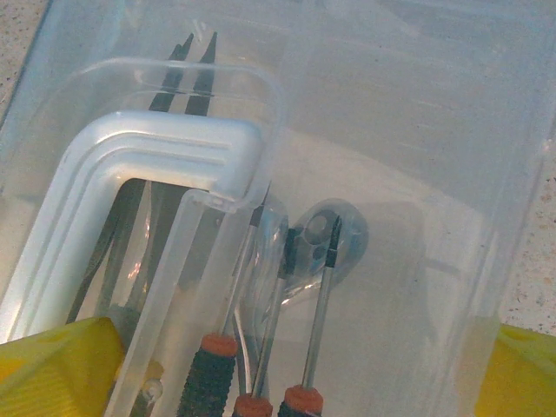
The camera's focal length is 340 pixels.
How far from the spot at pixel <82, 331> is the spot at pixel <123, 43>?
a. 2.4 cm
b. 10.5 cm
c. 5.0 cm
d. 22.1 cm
d
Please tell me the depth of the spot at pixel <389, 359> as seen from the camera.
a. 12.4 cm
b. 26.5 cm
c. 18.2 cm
c
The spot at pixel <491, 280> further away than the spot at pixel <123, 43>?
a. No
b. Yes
a
